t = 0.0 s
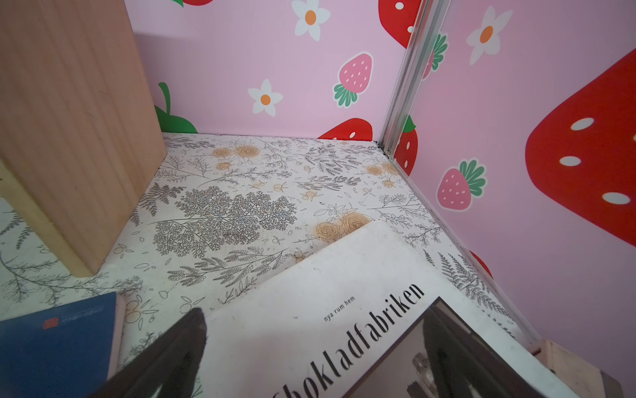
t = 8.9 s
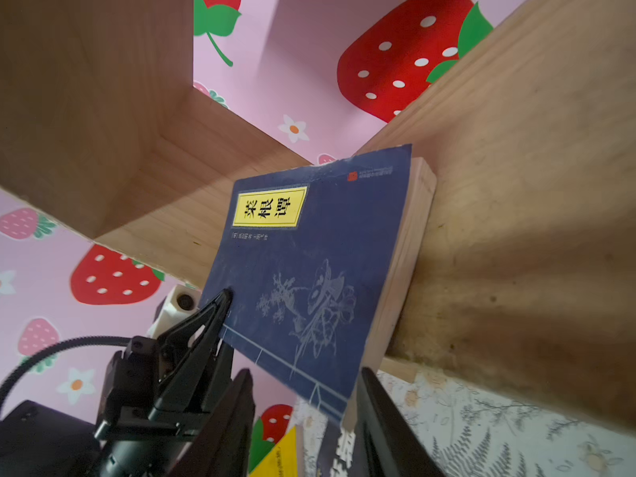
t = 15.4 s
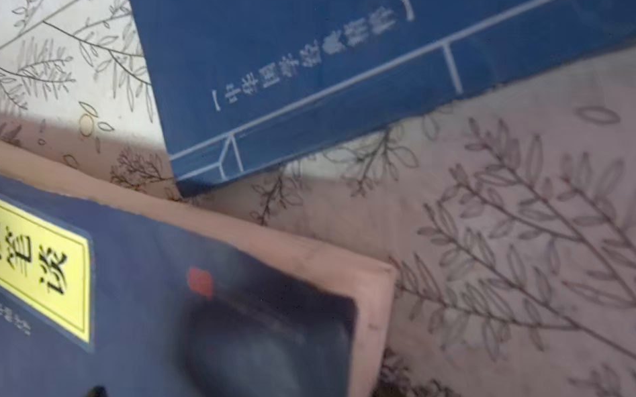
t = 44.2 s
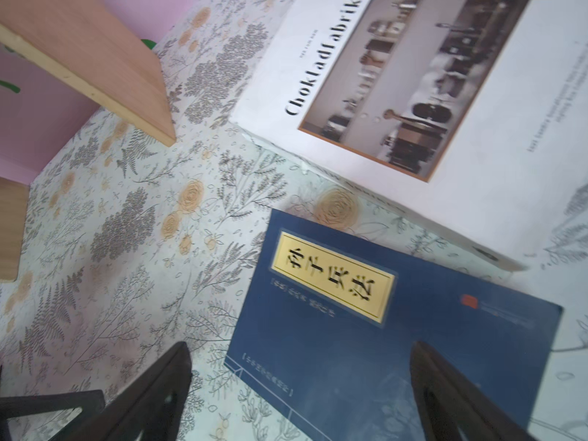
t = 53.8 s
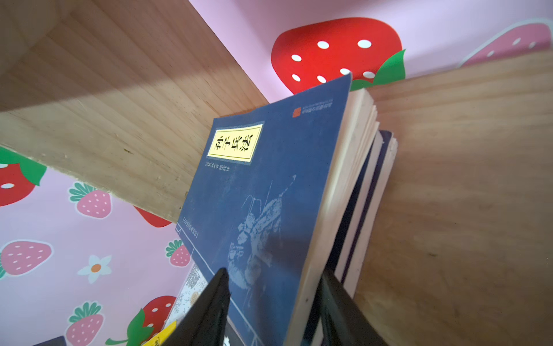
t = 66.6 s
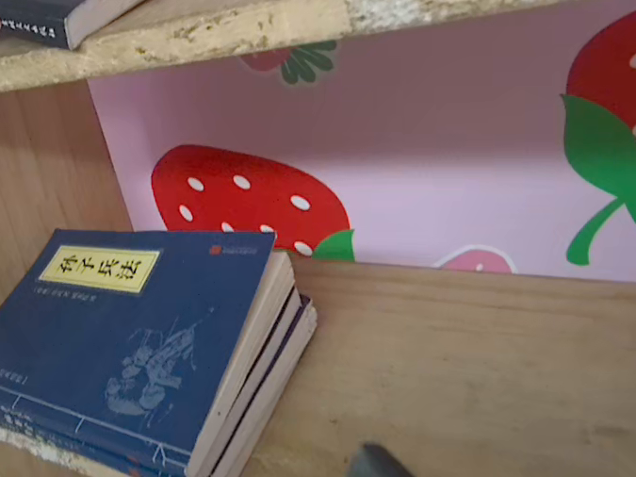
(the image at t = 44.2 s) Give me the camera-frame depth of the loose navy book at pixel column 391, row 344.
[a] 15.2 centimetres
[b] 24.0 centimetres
a
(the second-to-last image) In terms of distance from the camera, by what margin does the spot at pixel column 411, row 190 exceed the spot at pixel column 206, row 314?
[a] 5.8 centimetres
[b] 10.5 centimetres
a
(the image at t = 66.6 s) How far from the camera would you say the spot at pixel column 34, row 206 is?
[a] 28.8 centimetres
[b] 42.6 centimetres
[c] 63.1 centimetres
b
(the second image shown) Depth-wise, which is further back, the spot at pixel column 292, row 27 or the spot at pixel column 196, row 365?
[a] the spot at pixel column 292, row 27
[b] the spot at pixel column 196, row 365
a
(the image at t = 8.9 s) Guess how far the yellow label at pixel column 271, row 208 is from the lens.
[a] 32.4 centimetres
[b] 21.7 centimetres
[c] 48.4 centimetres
b
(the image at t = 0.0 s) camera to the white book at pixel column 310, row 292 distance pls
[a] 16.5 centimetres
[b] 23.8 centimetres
a
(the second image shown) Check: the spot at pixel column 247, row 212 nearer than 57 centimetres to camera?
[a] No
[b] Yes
b
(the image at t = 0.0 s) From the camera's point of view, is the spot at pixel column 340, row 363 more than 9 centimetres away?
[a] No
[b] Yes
b
